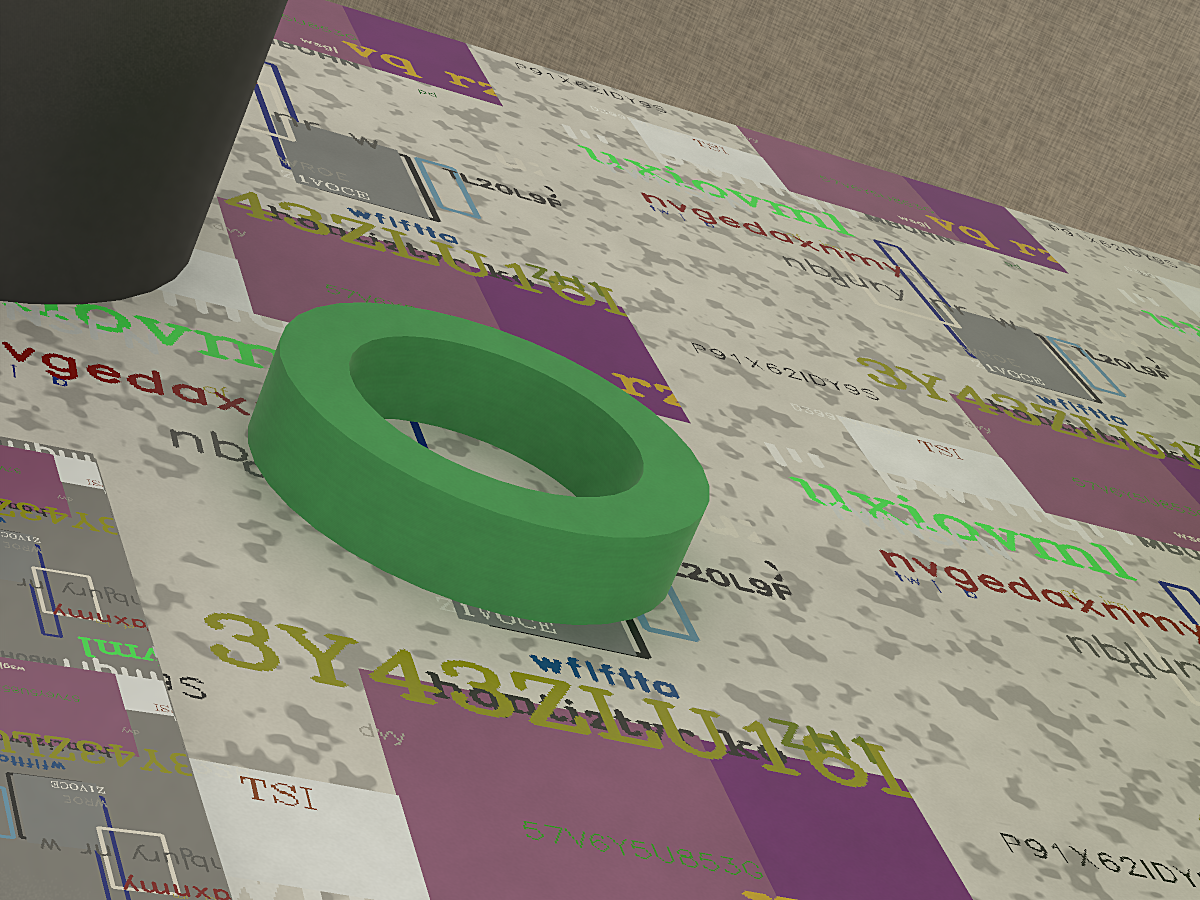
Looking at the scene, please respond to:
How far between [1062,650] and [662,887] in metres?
0.217

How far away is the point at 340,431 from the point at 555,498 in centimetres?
5.2

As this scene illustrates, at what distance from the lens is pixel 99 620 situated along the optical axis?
483 millimetres

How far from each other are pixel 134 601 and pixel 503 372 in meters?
0.176

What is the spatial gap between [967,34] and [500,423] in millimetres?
2813

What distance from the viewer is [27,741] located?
43.8 cm

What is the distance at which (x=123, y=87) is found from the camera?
60.7cm

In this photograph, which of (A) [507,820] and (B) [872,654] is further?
(B) [872,654]

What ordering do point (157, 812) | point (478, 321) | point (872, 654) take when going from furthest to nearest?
1. point (478, 321)
2. point (872, 654)
3. point (157, 812)

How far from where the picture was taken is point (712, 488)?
0.688 meters

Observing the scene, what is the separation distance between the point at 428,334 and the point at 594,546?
95 mm

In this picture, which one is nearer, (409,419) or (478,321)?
(409,419)

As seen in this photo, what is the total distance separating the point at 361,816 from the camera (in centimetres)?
47.9

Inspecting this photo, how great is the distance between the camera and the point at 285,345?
60.1 centimetres

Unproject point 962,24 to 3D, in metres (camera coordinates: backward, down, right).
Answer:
(-3.366, -0.565, 0.481)

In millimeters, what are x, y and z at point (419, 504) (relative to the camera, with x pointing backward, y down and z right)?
(-564, 12, -40)

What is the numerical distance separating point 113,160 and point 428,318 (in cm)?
9.0

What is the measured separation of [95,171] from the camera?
61.6cm

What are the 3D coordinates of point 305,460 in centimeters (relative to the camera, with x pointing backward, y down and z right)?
(-57.8, 0.2, -6.7)

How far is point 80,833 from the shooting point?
1.379 feet

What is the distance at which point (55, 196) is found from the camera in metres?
0.613

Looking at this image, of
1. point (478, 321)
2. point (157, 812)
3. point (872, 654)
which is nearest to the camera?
point (157, 812)

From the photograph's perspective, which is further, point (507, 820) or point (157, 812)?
point (507, 820)
